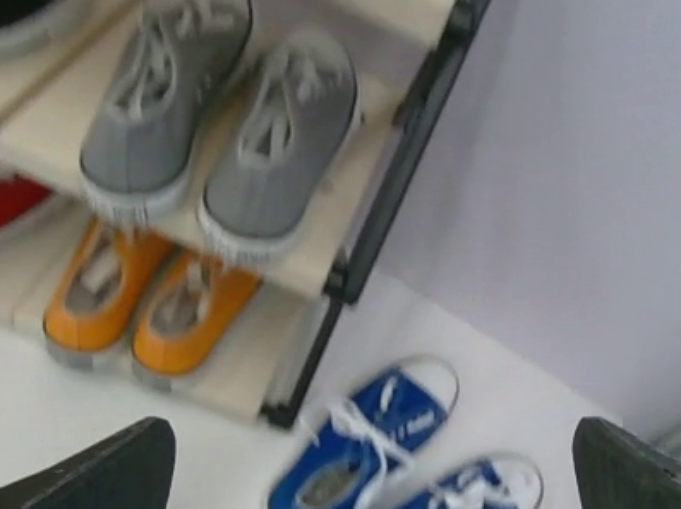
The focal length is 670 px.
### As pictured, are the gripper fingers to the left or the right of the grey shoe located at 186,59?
Right

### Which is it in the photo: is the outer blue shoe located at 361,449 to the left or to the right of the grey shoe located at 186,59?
Right

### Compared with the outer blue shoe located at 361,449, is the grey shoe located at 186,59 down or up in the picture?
Up

